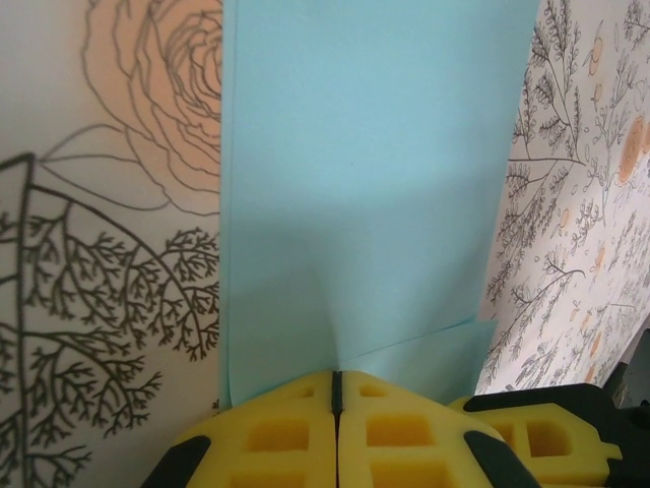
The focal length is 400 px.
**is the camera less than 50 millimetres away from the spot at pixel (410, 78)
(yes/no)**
no

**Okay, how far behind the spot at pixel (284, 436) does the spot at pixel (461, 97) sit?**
~29 millimetres

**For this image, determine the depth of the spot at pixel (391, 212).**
~95 millimetres

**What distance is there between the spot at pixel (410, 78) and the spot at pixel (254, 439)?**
~79 millimetres

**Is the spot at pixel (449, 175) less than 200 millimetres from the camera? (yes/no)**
yes

